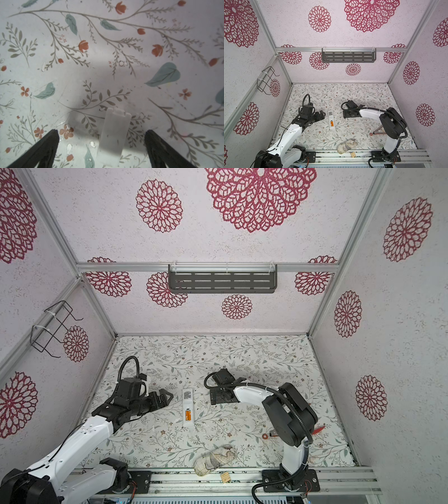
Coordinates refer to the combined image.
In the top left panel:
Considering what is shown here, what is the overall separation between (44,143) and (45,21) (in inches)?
4.61

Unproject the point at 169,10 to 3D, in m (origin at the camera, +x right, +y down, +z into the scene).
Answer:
(0.056, -0.069, 0.098)

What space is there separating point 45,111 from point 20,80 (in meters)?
0.047

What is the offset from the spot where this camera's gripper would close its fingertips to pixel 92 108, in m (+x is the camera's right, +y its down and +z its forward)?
(-0.011, -0.023, 0.010)

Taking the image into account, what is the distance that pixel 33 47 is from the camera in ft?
0.330

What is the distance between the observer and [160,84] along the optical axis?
0.337 feet

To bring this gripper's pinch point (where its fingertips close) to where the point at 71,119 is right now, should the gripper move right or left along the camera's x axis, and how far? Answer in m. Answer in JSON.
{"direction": "left", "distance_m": 0.036}

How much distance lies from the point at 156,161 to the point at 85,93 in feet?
0.285

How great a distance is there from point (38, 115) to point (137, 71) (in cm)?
12.5

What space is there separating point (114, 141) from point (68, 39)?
0.390 ft

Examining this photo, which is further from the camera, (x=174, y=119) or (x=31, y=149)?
(x=174, y=119)

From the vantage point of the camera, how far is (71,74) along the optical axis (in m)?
0.102

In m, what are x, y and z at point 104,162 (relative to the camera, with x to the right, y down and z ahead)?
(-0.008, 0.083, 0.108)

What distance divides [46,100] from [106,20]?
110mm

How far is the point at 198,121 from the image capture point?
0.105m

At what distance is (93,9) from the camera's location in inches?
3.86

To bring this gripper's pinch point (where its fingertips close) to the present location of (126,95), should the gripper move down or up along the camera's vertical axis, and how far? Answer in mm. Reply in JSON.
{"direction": "up", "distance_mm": 37}

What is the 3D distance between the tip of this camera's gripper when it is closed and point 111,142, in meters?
0.020

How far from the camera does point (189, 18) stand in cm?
9.9

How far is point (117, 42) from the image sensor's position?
10.0cm

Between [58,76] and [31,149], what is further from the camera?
[58,76]

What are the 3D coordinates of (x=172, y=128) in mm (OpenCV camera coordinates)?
(62, 42, 106)

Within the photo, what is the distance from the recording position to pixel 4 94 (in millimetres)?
104

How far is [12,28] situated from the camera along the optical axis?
99 mm
